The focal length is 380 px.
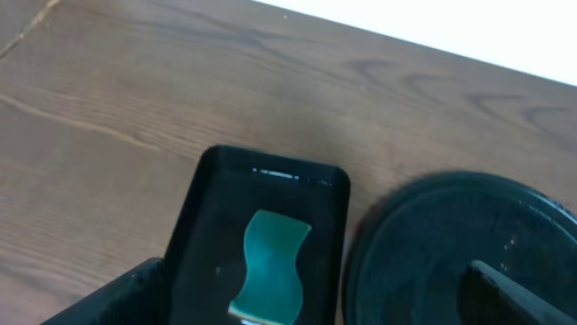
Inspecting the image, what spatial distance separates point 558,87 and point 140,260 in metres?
0.71

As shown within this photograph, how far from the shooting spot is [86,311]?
0.246 feet

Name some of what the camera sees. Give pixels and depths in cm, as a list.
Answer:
- sponge (272, 268): 42.2 cm
- tray (202, 240): 46.2 cm

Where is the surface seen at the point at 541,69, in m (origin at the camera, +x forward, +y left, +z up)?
(0.619, -0.442, 0.162)

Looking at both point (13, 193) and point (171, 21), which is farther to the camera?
point (171, 21)

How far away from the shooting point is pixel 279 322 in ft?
1.29

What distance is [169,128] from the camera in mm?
543

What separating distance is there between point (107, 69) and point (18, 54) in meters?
0.14

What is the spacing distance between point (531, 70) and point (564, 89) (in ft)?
0.22

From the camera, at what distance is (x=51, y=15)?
2.120 feet

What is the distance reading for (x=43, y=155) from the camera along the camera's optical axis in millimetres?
513

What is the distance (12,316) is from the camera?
0.42 metres

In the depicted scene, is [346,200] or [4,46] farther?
[4,46]

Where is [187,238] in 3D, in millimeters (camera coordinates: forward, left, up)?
(460, 118, -89)

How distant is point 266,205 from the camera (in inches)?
19.19

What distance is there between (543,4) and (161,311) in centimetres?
65.5

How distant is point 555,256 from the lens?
0.46m

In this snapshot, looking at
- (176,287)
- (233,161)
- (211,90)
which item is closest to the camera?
(176,287)
